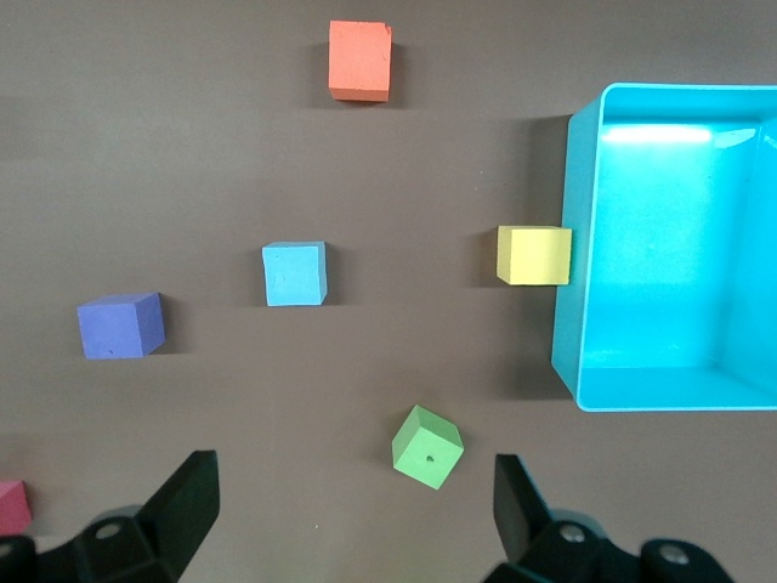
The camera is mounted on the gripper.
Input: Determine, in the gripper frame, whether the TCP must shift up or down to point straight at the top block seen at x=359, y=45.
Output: It's up.
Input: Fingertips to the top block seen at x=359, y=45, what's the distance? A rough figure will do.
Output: Something like 42 centimetres.
